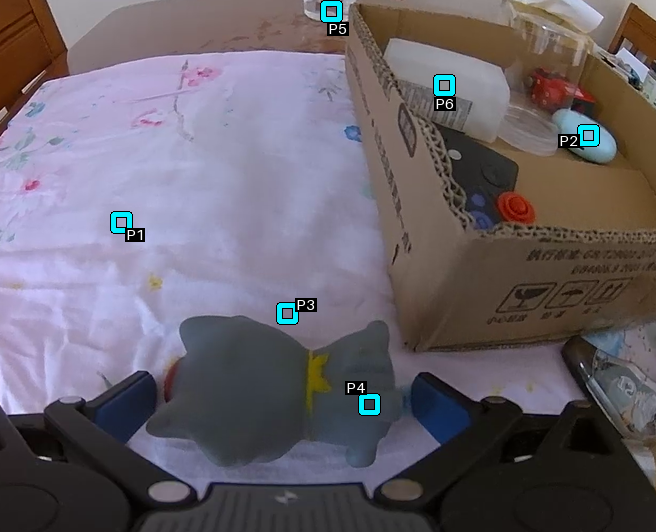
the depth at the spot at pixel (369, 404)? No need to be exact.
Estimated at 12 centimetres.

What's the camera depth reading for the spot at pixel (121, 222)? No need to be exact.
About 19 centimetres from the camera.

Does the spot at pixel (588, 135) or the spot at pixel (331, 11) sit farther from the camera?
The spot at pixel (331, 11) is deeper.

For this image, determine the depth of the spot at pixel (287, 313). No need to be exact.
Its depth is about 17 centimetres.

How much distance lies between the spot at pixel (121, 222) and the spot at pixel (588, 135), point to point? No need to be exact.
33 centimetres or so.

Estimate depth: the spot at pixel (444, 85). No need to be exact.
Looks like 22 centimetres.

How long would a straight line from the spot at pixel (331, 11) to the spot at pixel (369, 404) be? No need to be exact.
45 centimetres or so.

